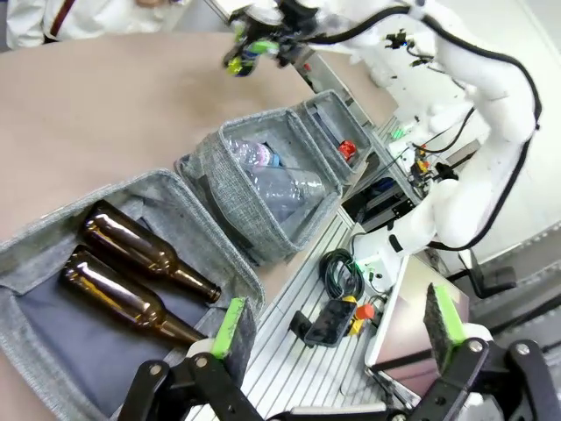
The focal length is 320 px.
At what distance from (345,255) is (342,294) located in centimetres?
12.1

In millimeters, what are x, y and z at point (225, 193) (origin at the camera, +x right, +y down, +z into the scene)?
(-77, -31, 444)

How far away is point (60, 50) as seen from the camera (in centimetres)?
40.3

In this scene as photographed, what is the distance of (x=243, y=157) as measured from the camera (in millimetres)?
536

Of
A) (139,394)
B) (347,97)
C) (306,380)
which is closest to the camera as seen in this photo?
(139,394)

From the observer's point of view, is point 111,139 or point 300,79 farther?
point 300,79

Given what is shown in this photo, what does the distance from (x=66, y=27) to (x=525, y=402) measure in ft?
2.72

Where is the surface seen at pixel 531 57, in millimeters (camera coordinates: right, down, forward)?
(2408, -1512, 2075)

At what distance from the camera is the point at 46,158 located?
335 millimetres

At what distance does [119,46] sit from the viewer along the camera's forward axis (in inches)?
19.99

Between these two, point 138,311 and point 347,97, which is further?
point 347,97

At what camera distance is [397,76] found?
2724 millimetres

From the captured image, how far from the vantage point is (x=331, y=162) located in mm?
744

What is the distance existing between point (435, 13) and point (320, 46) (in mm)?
1481

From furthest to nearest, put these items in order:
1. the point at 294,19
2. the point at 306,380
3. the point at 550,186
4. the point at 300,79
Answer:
1. the point at 550,186
2. the point at 300,79
3. the point at 306,380
4. the point at 294,19

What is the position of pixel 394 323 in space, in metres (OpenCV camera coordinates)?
(0.329, 0.313, 0.848)

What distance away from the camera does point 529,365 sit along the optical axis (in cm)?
6.8

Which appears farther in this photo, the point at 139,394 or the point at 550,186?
the point at 550,186

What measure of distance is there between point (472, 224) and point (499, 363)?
0.71 meters

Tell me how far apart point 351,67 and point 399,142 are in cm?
65.2

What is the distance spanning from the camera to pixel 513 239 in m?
2.68

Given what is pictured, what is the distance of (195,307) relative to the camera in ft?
1.31

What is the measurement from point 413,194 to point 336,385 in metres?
1.50
